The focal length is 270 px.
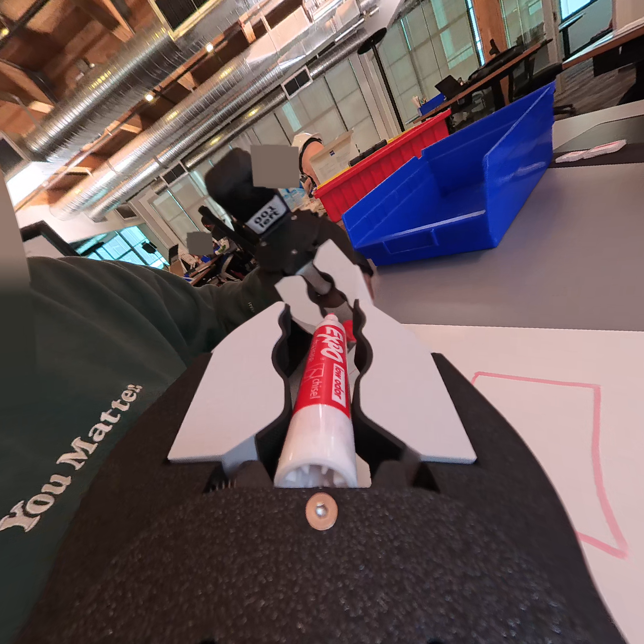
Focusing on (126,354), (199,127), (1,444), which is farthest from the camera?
(199,127)

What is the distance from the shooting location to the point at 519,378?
0.582 ft

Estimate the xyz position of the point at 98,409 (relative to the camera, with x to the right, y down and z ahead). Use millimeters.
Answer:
(-196, 77, 237)

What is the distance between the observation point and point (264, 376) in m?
0.084

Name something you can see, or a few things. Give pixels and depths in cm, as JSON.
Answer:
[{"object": "red-labelled white marker", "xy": [322, 394], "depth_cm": 7.6}]

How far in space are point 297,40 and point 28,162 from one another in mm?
4233

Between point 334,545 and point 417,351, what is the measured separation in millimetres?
64

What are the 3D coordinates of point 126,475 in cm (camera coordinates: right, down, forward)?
(-4.2, 3.3, 5.9)

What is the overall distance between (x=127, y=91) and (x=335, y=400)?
430.9cm

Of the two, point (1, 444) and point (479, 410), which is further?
point (1, 444)

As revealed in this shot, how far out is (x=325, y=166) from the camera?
52.39 inches

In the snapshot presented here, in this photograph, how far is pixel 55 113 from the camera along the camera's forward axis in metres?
2.841

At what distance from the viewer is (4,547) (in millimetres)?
161

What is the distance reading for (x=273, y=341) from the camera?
10.0 cm

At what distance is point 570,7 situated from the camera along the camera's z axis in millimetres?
3829

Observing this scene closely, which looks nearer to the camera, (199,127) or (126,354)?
(126,354)

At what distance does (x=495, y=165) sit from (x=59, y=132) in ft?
14.504

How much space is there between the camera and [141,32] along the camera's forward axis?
2.631m
